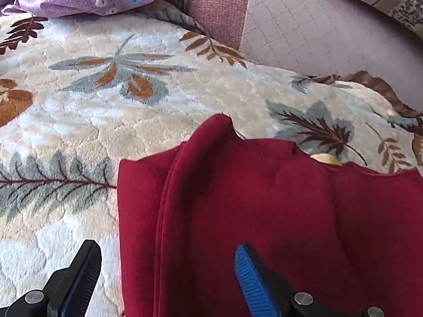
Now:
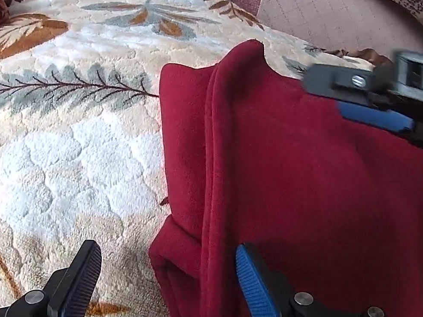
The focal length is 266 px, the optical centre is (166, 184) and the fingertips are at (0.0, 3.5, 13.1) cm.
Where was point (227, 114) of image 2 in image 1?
[183, 217]
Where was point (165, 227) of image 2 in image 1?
out of view
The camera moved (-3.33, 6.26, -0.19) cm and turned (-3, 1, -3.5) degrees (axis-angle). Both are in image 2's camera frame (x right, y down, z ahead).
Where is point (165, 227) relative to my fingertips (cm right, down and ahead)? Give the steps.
In image 1: out of view, so can't triangulate
Depth by eye ~ 13.8 cm
Right of the camera = (x - centre x) * depth / focal length = (165 - 166) * 13.8 / 266 = -0.1 cm
Down from the camera = (y - centre y) * depth / focal length = (227 - 184) * 13.8 / 266 = 2.2 cm
From the fingertips = (right, down, depth) - fingertips = (-0.1, 2.2, 13.8) - (0.0, 3.5, 13.1) = (-0.1, -1.3, 0.7) cm
Would closing now pinch that exact spot? maybe
